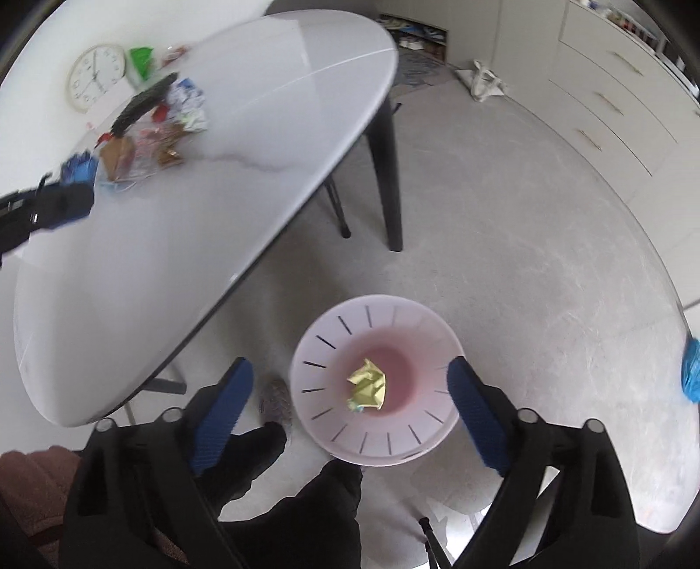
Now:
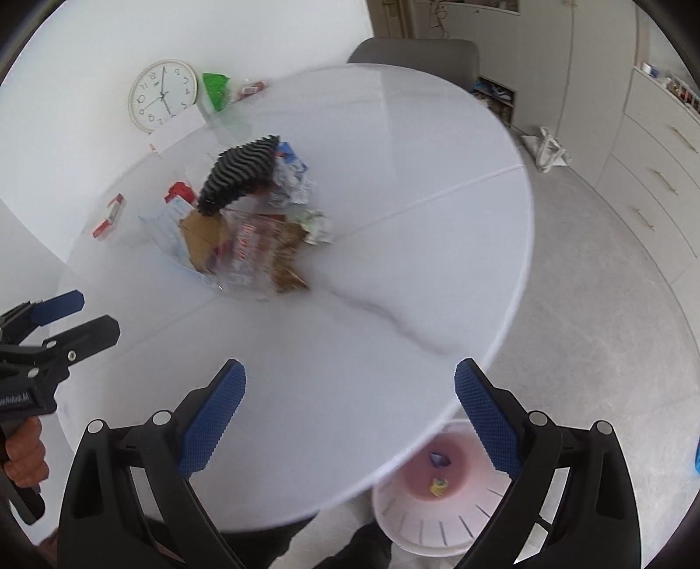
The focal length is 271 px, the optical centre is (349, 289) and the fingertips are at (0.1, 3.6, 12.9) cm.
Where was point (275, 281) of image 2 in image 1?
[159, 163]
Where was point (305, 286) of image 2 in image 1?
[180, 159]
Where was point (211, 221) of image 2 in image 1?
[118, 140]
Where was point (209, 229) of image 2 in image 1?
[117, 146]
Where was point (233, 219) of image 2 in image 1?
[135, 135]
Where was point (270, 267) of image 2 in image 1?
[155, 153]
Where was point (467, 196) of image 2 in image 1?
[330, 72]
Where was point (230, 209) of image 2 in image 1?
[134, 130]
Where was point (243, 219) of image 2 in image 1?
[141, 132]
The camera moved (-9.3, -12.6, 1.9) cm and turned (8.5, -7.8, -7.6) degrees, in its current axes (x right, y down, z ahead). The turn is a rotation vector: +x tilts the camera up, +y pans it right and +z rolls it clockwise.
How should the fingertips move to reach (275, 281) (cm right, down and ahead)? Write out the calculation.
In image 1: (159, 163)
Lens distortion: too large to triangulate
Depth ~ 25.4 cm
Right of the camera ~ -7.1 cm
Down from the camera ~ -0.8 cm
From the fingertips = (right, down, depth) - fingertips = (-7.1, -0.8, 25.4) - (0.1, 3.6, 12.9) = (-7.2, -4.4, 12.5) cm
Between the fingers? no
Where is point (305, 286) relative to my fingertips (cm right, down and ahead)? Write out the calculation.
In image 1: (180, 159)
Lens distortion: too large to triangulate
Depth ~ 25.7 cm
Right of the camera = (x - centre x) * depth / focal length = (305 - 349) * 25.7 / 271 = -4.2 cm
Down from the camera = (y - centre y) * depth / focal length = (286 - 289) * 25.7 / 271 = -0.3 cm
From the fingertips = (right, down, depth) - fingertips = (-4.2, -0.3, 25.7) - (0.1, 3.6, 12.9) = (-4.3, -3.9, 12.8) cm
Between the fingers? no
